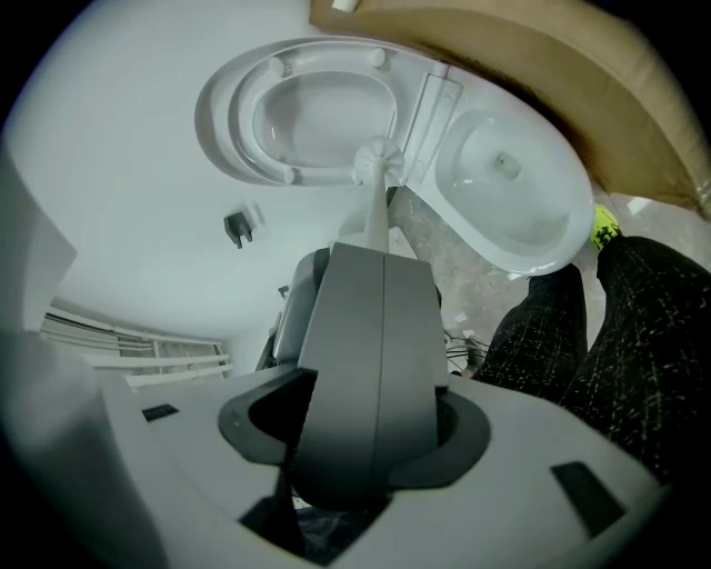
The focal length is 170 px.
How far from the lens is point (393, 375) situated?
0.214 feet

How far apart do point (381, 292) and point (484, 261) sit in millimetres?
998

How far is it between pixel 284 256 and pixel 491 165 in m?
1.440

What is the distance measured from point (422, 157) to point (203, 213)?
996mm

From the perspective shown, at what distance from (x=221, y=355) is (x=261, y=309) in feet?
4.831

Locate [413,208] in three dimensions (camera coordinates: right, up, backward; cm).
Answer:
(42.5, 54.0, -112.0)

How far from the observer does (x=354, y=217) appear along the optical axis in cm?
130.8

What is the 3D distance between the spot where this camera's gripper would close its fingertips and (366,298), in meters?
0.052

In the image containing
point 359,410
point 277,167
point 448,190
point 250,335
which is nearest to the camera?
point 359,410

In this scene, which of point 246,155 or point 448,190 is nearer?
point 246,155

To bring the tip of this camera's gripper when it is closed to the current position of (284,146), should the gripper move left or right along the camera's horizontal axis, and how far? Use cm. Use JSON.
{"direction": "left", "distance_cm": 18.2}

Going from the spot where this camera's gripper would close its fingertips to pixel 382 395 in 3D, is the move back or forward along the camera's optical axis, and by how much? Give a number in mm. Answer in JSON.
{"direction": "back", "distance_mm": 47}

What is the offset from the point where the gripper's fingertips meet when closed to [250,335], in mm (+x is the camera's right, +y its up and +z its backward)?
(-1888, -889, -2611)

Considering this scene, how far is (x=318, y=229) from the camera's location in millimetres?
1242

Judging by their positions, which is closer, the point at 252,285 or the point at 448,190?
the point at 448,190

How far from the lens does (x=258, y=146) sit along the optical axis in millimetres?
291

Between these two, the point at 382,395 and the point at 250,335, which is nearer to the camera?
the point at 382,395

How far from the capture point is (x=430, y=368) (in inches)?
2.69

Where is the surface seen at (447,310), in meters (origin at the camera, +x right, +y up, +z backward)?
(0.722, -0.213, -1.214)

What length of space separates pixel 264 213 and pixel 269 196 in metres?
0.130

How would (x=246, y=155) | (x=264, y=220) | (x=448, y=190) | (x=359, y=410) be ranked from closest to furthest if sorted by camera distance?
(x=359, y=410)
(x=246, y=155)
(x=448, y=190)
(x=264, y=220)

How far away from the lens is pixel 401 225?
133.3cm

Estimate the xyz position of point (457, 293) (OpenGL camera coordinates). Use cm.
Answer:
(71.2, -7.4, -106.7)

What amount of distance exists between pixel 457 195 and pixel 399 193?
0.836 metres

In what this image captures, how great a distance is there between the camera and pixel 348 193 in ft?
3.387

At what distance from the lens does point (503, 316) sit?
30.57 inches

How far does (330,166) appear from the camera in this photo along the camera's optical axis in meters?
0.420
